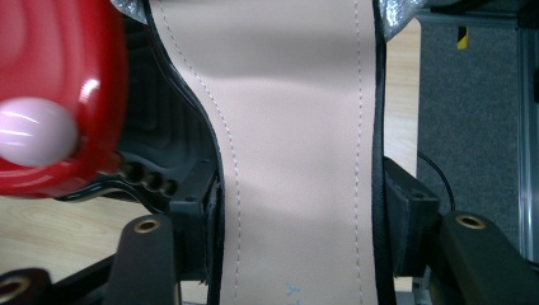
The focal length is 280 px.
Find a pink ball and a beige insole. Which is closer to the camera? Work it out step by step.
Pink ball: at (32, 136), depth: about 11.5 cm
Beige insole: at (293, 95), depth: about 7.5 cm
Comparison: 7.5 < 11.5
Answer: beige insole
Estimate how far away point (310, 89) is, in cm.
7.5
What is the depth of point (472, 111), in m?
1.037
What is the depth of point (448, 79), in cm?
108.3
